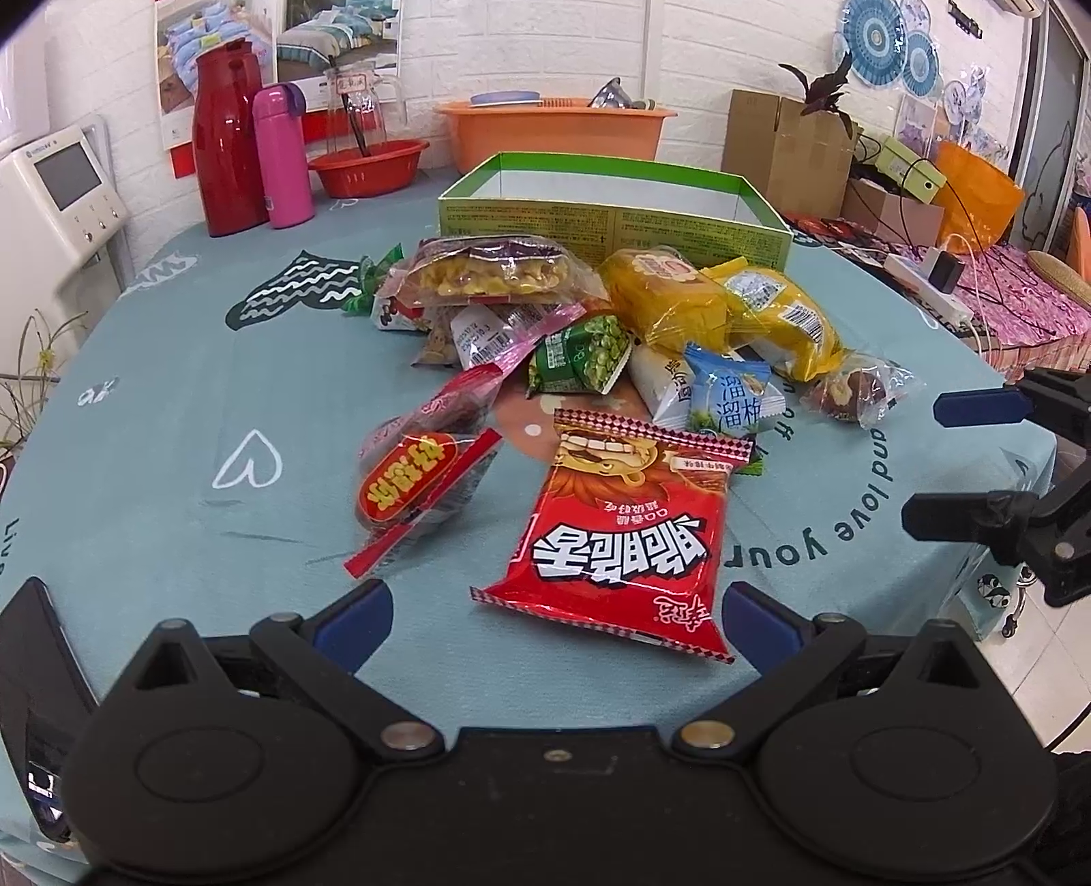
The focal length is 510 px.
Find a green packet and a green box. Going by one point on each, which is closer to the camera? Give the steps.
Green packet: pixel (581, 358), depth ≈ 26.6 cm
Green box: pixel (600, 207), depth ≈ 33.8 cm
Comparison: 26.6 < 33.8
Answer: green packet
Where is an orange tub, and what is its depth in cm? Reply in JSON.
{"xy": [558, 124], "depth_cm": 53.4}
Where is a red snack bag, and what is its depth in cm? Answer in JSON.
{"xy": [619, 548], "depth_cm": 18.2}
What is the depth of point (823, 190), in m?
0.848
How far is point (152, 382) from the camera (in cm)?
29.6
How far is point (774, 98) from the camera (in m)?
0.706
